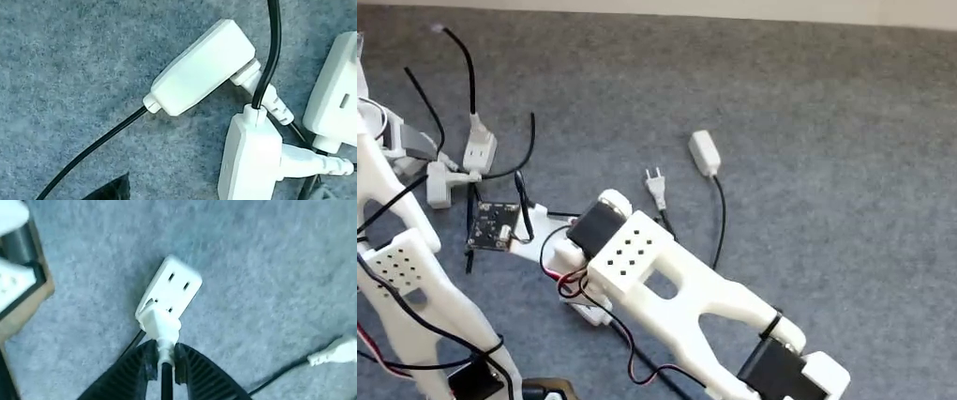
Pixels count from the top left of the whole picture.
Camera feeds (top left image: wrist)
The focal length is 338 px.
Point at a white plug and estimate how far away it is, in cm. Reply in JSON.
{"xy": [203, 68], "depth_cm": 15.6}
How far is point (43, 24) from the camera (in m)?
0.19
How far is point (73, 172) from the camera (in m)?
0.21
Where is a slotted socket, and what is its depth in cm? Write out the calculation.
Pixel: (349, 90)
Opposite edges: (344, 33), (344, 143)
Apparent size = 143 - 33 = 110 px
Physical size: about 5.3 cm
Distance = focal length * physical size / apparent size = 338 * 5.3 / 110 = 16.3 cm
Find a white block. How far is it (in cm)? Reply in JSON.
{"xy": [250, 165], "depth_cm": 15.8}
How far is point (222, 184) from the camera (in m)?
0.18
